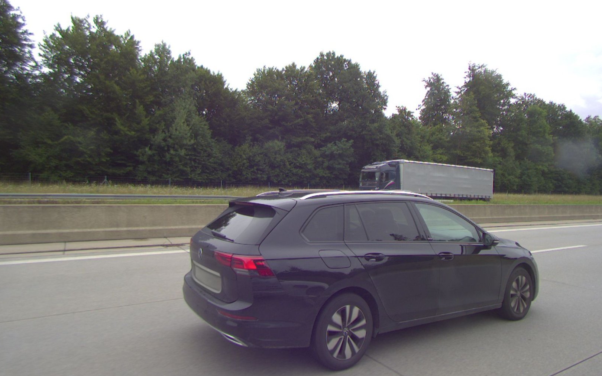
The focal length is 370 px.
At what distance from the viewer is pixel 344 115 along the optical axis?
5879 centimetres

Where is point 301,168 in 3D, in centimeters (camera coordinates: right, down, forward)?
(13, -281, 5423)

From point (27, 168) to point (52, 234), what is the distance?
38.8 metres

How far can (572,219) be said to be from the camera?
21.7 metres

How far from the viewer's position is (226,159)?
1929 inches

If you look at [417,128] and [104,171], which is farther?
[417,128]

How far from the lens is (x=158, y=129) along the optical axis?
4115 centimetres

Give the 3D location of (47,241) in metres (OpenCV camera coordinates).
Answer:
(-6.24, 1.26, 8.72)

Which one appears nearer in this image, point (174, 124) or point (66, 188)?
point (66, 188)

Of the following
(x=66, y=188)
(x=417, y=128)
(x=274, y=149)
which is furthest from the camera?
(x=417, y=128)

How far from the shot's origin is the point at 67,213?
9.12 metres

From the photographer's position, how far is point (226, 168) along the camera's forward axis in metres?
49.5

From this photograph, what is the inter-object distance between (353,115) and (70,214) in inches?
2109

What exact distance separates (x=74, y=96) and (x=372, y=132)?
40.7 metres

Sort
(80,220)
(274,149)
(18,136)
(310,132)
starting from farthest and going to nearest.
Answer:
(310,132), (274,149), (18,136), (80,220)

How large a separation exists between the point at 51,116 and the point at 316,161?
113 ft

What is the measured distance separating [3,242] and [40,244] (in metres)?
0.81

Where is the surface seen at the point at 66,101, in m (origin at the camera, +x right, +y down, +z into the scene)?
(-27.58, -9.72, 41.89)

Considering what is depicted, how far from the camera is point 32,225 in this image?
8688 millimetres

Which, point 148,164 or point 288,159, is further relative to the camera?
point 288,159

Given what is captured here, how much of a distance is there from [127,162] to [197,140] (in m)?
8.80

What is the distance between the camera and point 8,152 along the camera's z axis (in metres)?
39.2

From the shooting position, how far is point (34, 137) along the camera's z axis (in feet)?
122
